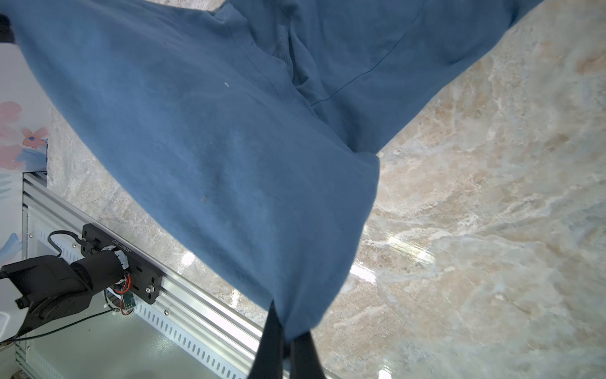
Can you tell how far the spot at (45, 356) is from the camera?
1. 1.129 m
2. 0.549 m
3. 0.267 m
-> 2.
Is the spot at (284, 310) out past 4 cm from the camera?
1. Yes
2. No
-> 1.
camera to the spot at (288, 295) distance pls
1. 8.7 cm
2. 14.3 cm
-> 1.
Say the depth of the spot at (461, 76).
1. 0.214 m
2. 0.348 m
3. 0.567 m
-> 1.
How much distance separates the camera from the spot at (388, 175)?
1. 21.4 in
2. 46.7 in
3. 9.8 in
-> 3.
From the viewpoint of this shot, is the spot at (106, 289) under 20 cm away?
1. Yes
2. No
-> 2.
